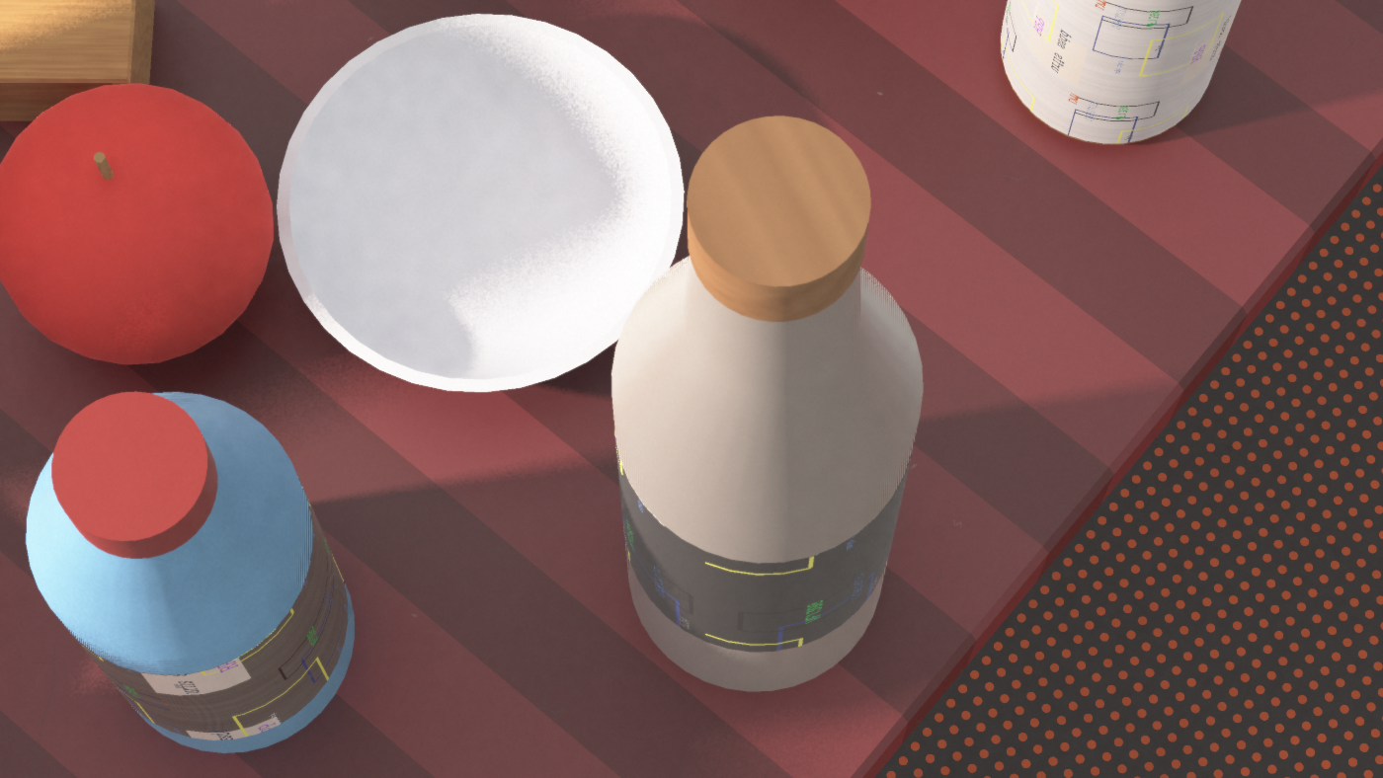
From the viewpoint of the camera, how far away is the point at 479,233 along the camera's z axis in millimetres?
734

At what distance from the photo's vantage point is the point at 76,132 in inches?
26.90

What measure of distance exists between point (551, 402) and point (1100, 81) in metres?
0.151

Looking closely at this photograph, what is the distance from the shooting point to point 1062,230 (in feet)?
2.421

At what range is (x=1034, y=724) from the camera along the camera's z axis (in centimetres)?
134.9

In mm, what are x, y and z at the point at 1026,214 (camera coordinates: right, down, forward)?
(82, -43, 739)

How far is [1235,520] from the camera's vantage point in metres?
1.378

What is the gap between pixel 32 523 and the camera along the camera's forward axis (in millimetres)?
615

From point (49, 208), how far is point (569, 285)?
127 millimetres

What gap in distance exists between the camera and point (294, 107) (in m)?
0.749

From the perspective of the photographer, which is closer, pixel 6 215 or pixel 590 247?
pixel 6 215

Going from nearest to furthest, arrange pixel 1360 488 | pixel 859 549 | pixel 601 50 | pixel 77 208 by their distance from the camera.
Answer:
pixel 859 549, pixel 77 208, pixel 601 50, pixel 1360 488

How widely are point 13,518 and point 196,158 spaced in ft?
0.332

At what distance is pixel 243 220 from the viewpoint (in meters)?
0.691

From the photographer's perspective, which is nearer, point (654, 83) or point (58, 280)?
point (58, 280)

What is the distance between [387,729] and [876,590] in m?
0.119

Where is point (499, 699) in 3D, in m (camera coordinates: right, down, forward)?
(-0.045, 0.072, 0.702)
